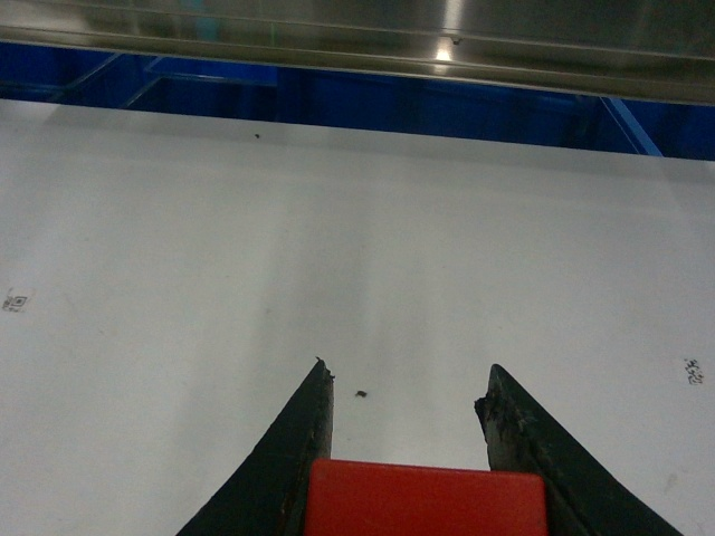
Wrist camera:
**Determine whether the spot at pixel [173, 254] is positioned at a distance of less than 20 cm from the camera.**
no

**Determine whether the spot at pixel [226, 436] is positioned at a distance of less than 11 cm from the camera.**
no

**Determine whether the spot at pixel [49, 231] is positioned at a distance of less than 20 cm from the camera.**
no

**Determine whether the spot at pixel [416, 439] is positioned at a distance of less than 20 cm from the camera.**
no

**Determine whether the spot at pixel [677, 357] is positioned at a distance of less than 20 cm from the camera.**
no

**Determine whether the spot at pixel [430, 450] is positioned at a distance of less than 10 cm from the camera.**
no

